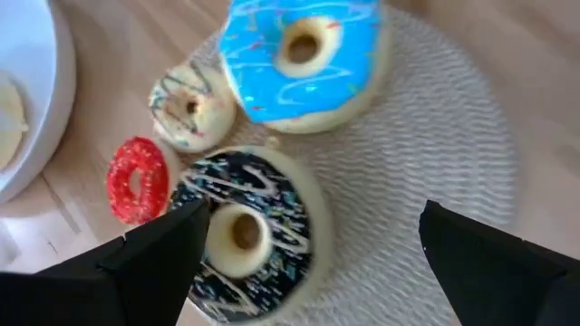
1. Would carrying the blue donut at (278, 96) to the white plate at (37, 51) move it farther from the camera or closer to the camera?
Farther
2. Down or up in the picture: which way must the blue donut at (278, 96) go to end up at the red donut at (140, 158)?
Down
3. Could you work out how the white plate at (37, 51) must move to reach the red donut at (140, 158), in terms of the camera's left/right, up/down and forward/back?
Right by 10.5 centimetres / down by 7.9 centimetres / back by 5.9 centimetres
